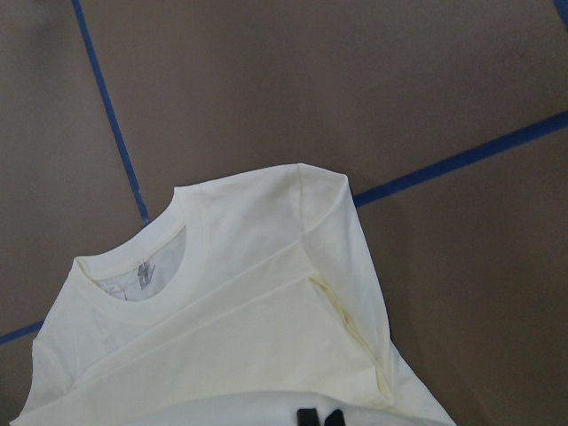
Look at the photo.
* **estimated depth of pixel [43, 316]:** 48.6 centimetres
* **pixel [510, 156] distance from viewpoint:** 29.0 centimetres
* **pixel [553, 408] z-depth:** 28.2 centimetres
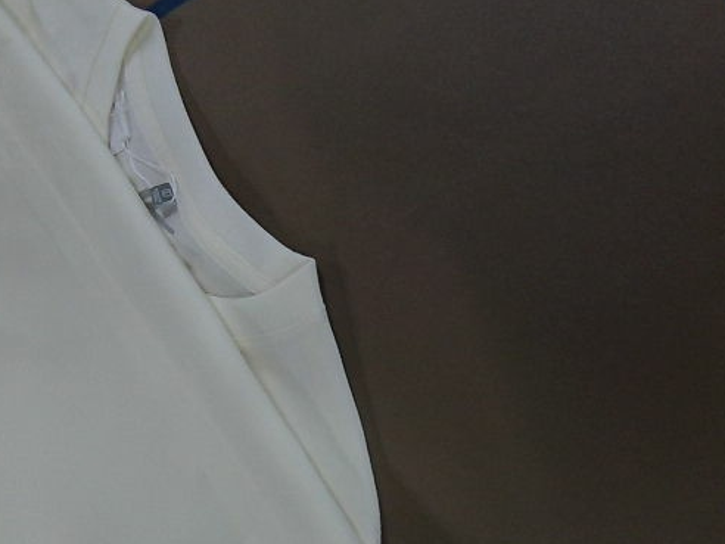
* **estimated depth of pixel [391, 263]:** 31.4 centimetres
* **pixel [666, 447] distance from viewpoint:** 26.5 centimetres
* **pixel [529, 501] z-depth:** 28.6 centimetres
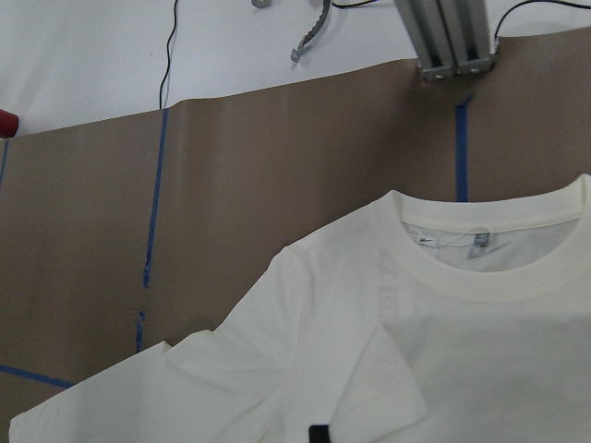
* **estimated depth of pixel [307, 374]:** 43.8 centimetres
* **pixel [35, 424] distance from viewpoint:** 60.9 centimetres
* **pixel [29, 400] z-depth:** 62.7 centimetres
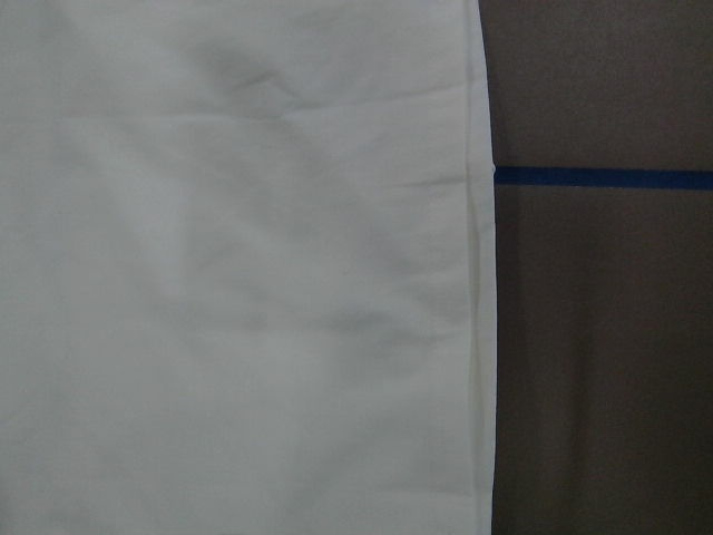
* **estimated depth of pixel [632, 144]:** 27.2 centimetres
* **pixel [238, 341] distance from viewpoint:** 29.6 centimetres
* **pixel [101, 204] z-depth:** 31.5 centimetres
